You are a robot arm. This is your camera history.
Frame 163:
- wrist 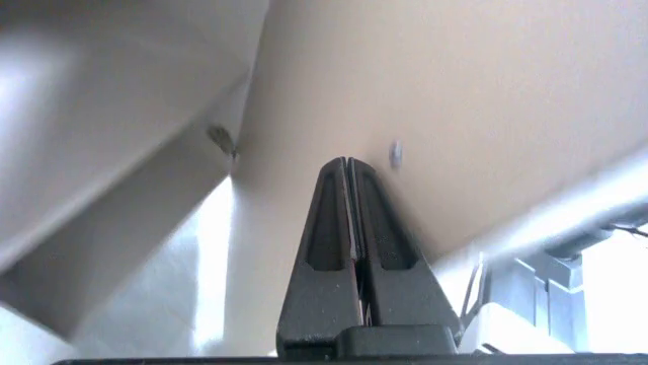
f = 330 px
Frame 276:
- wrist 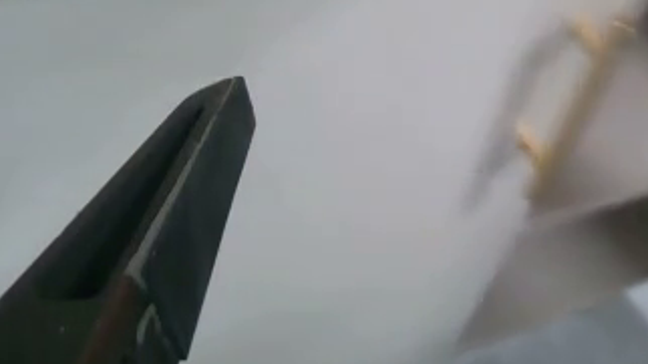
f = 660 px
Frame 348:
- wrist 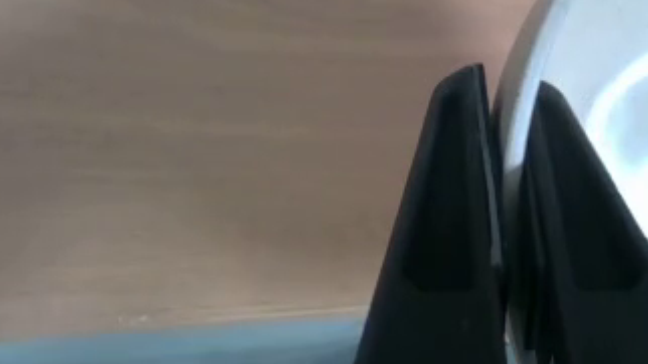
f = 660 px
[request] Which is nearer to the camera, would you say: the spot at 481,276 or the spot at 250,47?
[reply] the spot at 481,276
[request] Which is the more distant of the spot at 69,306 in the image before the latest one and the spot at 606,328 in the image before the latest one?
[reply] the spot at 606,328 in the image before the latest one
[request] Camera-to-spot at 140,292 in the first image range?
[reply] 611 mm
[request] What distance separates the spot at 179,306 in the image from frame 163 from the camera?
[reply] 632 mm
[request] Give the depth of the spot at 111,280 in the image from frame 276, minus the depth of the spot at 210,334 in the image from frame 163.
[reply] -553 mm
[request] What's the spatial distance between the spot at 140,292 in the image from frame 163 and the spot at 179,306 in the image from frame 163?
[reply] 77 mm
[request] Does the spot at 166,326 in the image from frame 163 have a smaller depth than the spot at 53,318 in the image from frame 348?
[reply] nope
